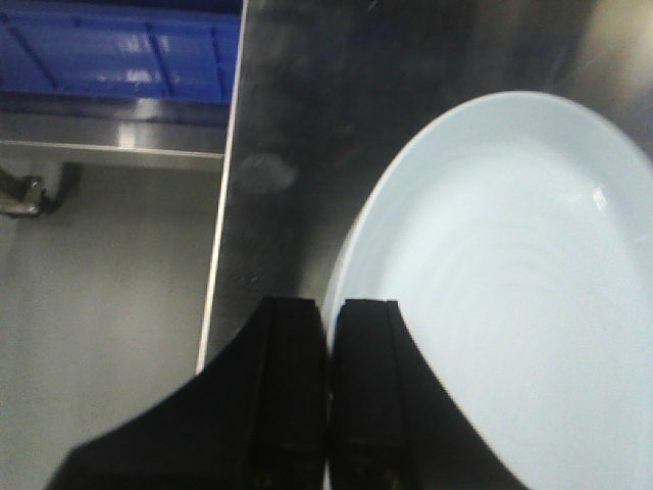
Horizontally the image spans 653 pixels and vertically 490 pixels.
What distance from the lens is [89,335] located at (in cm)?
97.2

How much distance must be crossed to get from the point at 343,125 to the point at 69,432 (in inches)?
37.19

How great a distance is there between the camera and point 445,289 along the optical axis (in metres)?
0.175

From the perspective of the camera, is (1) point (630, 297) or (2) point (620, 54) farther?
(2) point (620, 54)

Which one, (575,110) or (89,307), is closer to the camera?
(575,110)

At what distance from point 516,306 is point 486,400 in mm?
36

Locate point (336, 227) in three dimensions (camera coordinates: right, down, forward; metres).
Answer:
(0.008, 0.001, 0.205)

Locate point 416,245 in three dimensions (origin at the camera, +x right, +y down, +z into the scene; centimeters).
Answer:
(3.4, 0.7, 17.2)

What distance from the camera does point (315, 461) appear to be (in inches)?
3.07

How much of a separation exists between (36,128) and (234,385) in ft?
2.123

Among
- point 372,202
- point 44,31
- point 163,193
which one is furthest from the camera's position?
point 163,193

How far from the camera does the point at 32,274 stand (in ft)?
3.261

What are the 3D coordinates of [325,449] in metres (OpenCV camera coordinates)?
(0.001, 0.035, 0.079)

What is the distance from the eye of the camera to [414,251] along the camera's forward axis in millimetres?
171

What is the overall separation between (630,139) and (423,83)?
99 millimetres

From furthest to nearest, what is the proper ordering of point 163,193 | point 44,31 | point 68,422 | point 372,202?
point 163,193
point 68,422
point 44,31
point 372,202

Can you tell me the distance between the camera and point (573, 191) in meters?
0.200

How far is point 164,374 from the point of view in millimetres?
967

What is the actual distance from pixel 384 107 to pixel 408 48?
0.032 metres

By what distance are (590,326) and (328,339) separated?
0.136m

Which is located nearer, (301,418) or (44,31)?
(301,418)

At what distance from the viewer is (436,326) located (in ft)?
0.564

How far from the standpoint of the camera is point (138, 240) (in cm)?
103.2
